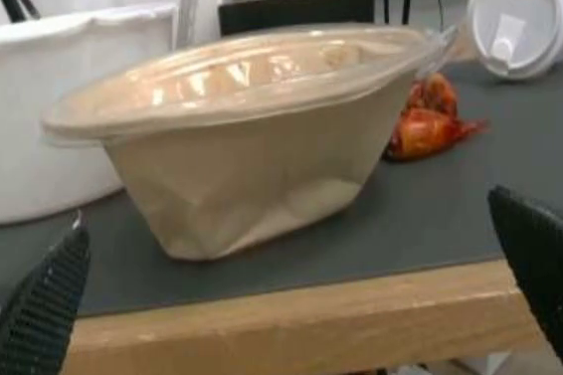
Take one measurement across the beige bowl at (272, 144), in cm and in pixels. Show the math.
True size ≈ 11.4 cm
Opposite edges: (233, 37), (302, 227)
Apparent size = √((302 - 233)² + (227 - 37)²) = 202 px
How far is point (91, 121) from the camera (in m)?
0.19
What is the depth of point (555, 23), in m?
0.43
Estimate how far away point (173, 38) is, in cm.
35.5
